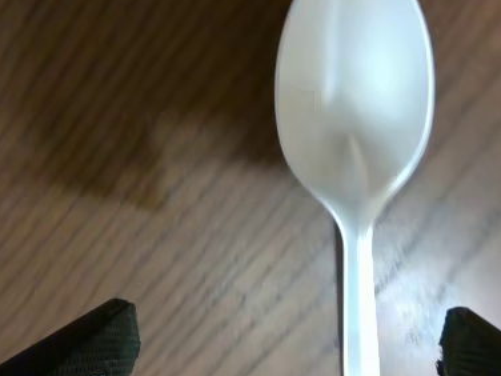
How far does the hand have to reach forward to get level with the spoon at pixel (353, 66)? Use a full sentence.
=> In the gripper's forward direction, the gap from the tips to the spoon at pixel (353, 66) measures 2.8 centimetres.
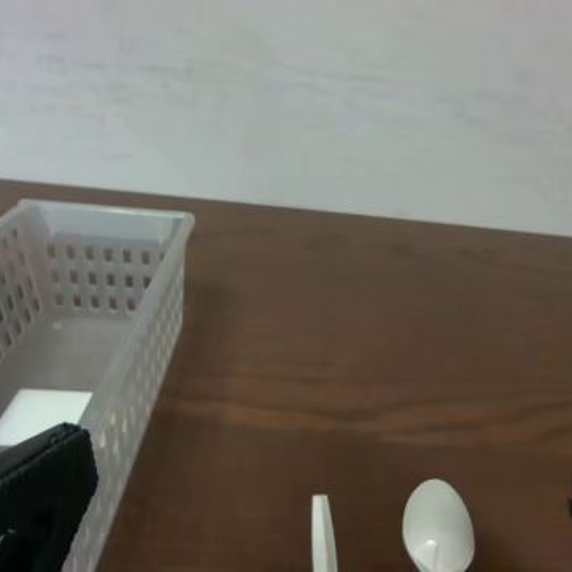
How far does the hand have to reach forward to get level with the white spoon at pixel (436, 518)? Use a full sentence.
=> In the gripper's forward direction, the gap from the tips to the white spoon at pixel (436, 518) measures 12.7 centimetres.
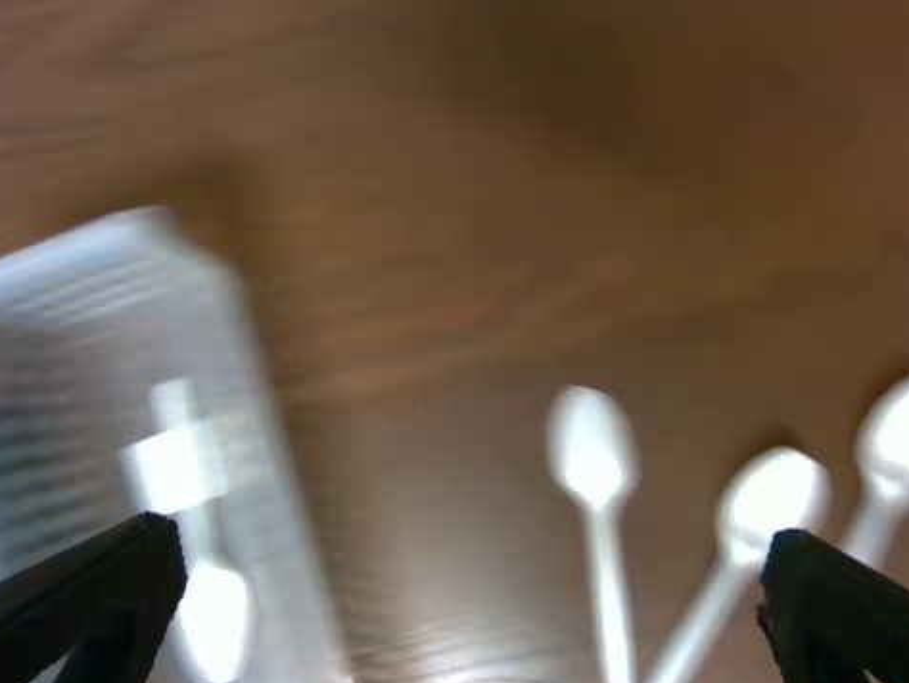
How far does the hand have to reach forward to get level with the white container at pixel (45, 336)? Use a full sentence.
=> In the gripper's forward direction, the gap from the tips to the white container at pixel (45, 336) measures 25.1 centimetres.
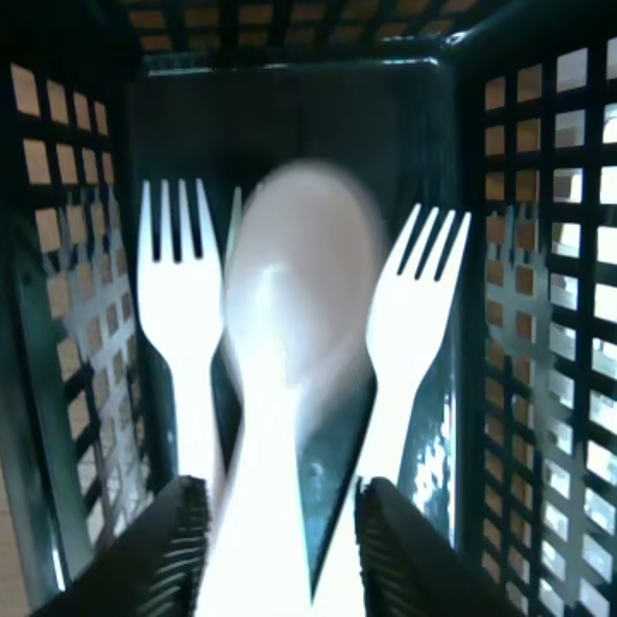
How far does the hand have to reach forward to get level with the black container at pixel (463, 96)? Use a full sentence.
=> In the gripper's forward direction, the gap from the tips to the black container at pixel (463, 96) measures 10.6 centimetres.
